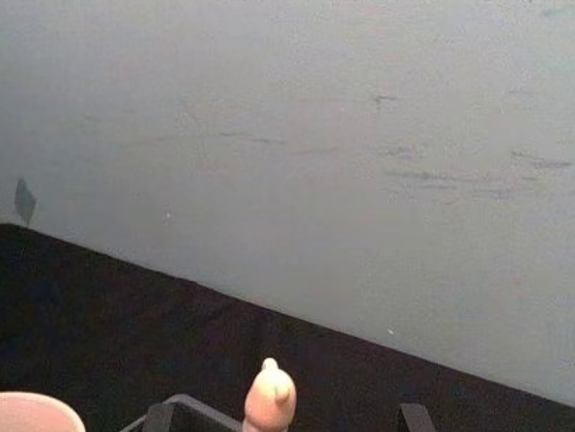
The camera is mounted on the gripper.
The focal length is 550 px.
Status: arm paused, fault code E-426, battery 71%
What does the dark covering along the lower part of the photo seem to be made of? Fabric, by the look of it
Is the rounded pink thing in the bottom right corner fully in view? It's in the bottom left corner, and it's cut off.
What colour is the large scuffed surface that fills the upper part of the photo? The large scuffed surface is grey.
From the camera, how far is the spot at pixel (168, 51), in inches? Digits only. 22.3
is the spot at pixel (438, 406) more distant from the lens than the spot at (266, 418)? Yep
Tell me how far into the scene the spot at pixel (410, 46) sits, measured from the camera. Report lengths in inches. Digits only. 16.5
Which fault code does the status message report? The status message reports fault code E-426.
